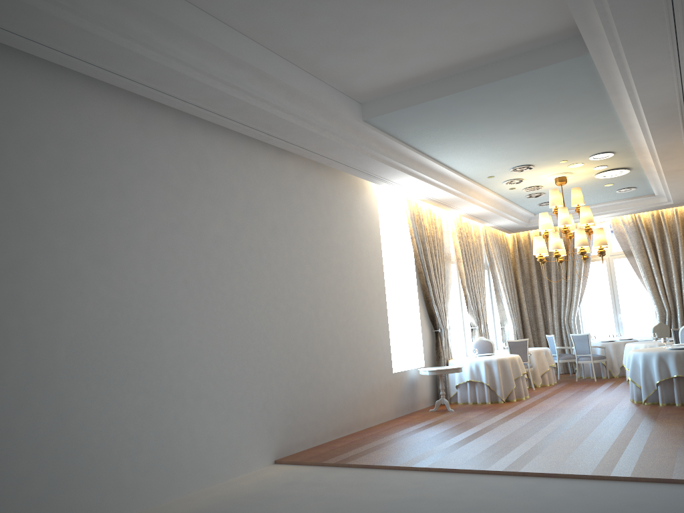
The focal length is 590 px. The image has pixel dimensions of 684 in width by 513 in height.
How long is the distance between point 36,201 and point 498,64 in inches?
206

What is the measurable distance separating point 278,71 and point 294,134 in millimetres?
1216

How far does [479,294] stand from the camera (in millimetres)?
14316

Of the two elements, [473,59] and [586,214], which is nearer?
[473,59]

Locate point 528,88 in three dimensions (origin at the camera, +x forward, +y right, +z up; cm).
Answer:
(737, 232, 209)

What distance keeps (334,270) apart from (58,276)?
463cm

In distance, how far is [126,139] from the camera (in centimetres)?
611

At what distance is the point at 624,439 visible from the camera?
6.96m

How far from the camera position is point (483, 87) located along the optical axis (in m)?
7.21

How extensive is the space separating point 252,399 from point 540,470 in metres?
3.36

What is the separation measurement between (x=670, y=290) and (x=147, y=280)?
13756 mm

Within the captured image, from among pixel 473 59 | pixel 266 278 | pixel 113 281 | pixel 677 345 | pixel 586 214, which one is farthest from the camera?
pixel 586 214

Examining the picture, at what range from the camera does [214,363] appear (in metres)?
6.73

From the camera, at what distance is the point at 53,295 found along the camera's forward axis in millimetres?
5186

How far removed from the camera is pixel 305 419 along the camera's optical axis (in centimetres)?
804

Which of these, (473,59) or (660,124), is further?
(660,124)

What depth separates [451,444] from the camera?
24.6 feet

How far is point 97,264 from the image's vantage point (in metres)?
5.60

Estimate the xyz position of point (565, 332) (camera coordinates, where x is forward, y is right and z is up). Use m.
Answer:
(16.21, 6.12, -2.08)

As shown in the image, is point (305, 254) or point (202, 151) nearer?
point (202, 151)

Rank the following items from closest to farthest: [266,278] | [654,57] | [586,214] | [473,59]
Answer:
[654,57]
[473,59]
[266,278]
[586,214]

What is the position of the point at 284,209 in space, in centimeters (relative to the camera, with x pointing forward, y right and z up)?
(831, -80, 66)

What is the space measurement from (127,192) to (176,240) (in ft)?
2.53
